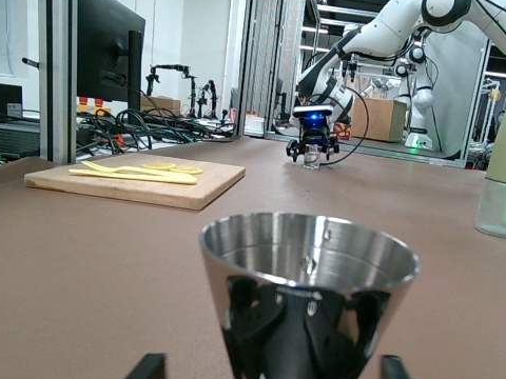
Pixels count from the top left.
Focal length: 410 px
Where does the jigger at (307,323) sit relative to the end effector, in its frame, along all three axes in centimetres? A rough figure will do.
right: 1 cm, up: 5 cm, back: 9 cm
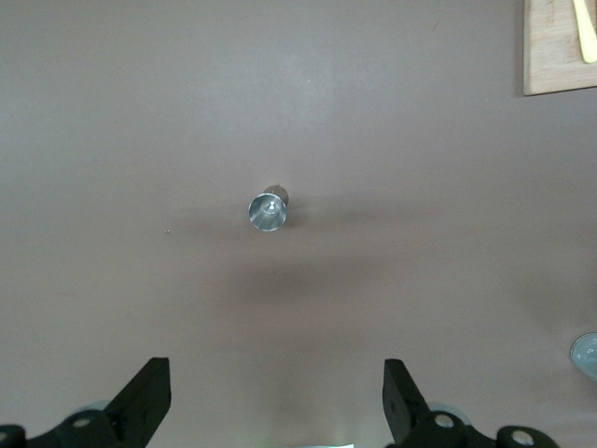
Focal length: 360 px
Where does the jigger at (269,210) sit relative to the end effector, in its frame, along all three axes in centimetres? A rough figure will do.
left: 3 cm, up: 6 cm, forward: 31 cm
